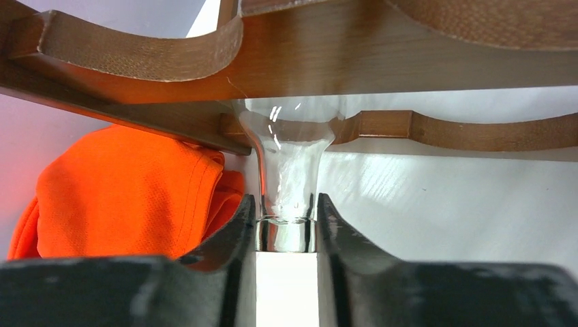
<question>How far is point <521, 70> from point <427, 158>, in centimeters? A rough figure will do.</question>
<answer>~13 cm.</answer>
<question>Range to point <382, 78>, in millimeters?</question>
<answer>~71 mm.</answer>
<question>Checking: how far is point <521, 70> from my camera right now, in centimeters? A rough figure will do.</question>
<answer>~6 cm.</answer>
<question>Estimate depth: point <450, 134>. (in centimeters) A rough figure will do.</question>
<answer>~15 cm.</answer>
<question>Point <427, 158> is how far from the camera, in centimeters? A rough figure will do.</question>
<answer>~18 cm.</answer>
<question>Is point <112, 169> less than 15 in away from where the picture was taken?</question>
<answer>Yep.</answer>
